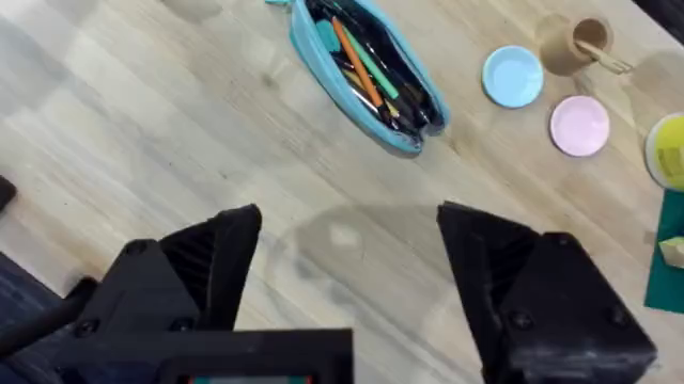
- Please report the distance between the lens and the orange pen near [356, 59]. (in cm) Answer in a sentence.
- The depth of the orange pen near [356, 59] is 45.8 centimeters.
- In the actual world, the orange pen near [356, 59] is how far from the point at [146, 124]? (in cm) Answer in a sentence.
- Between the orange pen near [356, 59] and the point at [146, 124], the distance is 27.1 centimeters.
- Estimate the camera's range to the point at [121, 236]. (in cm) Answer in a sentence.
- The z-distance from the camera to the point at [121, 236] is 48.2 centimeters.
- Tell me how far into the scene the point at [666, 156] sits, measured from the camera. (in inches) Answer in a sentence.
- The camera is separated from the point at [666, 156] by 19.3 inches.
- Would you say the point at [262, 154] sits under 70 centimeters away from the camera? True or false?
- true
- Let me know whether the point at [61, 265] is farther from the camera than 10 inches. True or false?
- true
